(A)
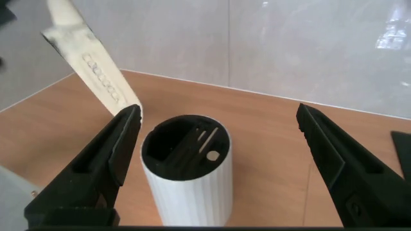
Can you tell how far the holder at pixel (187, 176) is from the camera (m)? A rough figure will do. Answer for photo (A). 0.31 metres
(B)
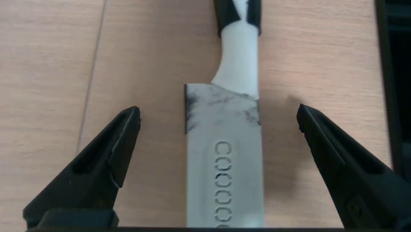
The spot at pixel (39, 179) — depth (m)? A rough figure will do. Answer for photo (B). 0.14 metres
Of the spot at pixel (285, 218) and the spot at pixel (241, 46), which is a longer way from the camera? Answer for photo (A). the spot at pixel (241, 46)
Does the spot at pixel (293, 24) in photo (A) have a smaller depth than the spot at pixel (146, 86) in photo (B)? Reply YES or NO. NO
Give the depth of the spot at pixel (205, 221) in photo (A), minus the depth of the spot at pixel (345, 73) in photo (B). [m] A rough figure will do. 0.19 metres
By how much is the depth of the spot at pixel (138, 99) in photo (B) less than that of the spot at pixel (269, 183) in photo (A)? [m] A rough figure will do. 0.38 metres
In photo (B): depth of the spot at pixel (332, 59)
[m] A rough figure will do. 0.15 metres
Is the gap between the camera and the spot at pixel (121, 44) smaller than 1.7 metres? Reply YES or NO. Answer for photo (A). YES
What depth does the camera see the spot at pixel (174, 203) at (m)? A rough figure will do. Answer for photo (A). 0.31 metres
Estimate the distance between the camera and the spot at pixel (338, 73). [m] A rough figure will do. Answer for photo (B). 0.14 metres
